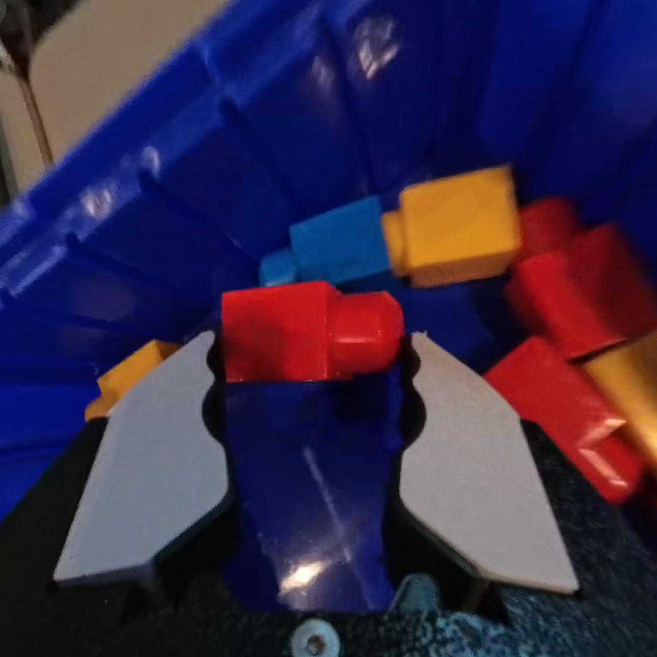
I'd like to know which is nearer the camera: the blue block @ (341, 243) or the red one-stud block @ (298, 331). red one-stud block
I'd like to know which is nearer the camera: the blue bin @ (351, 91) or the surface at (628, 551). surface at (628, 551)
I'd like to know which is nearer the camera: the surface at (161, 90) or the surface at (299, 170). surface at (161, 90)
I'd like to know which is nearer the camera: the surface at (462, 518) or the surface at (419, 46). surface at (462, 518)
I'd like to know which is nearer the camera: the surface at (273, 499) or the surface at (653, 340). surface at (653, 340)
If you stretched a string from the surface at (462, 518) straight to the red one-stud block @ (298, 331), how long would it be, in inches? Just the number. 3.0
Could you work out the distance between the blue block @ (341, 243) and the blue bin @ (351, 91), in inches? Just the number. 2.0
